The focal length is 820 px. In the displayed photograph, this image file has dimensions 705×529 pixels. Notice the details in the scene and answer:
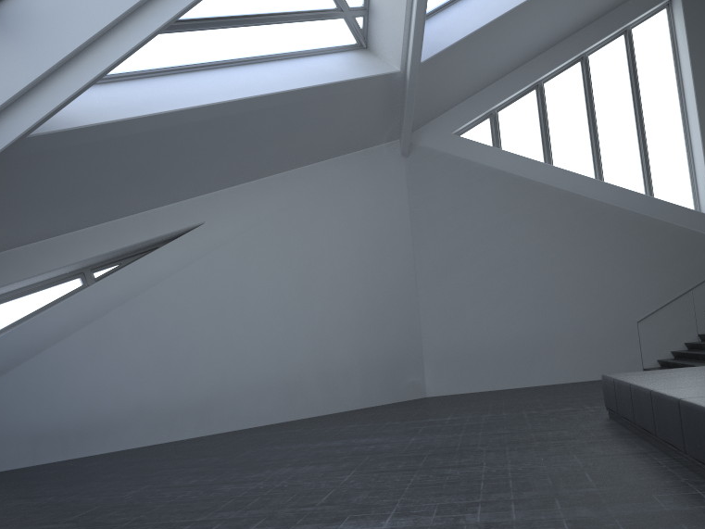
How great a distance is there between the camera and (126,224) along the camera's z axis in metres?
13.6

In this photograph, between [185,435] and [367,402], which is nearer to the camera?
[185,435]

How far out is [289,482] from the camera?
26.0ft

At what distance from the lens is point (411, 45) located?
54.3 feet

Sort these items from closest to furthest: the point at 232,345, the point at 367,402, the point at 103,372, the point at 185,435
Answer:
the point at 103,372, the point at 185,435, the point at 232,345, the point at 367,402

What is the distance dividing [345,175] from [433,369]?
4.87 m

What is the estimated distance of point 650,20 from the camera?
21.0 m

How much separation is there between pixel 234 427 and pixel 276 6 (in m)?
7.55

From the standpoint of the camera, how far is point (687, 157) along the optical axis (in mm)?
20597

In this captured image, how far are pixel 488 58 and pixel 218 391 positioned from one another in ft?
32.7

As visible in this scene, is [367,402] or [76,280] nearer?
[76,280]

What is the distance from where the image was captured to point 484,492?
6419 millimetres

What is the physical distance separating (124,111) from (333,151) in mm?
5715

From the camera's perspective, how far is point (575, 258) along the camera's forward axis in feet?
63.6

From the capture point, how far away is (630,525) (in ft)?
16.0

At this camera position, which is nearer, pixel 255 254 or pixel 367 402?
pixel 255 254

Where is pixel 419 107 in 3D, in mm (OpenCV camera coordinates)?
(1533, -3620, 18717)

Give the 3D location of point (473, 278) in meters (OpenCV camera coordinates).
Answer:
(2.83, 0.32, 19.05)

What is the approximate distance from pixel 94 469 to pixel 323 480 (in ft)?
13.3

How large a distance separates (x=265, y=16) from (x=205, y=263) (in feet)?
15.0

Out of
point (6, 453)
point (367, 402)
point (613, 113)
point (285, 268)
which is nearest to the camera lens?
point (6, 453)

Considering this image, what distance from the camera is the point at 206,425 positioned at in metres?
14.0

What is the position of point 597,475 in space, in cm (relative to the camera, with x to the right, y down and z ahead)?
(199, 172, 666)
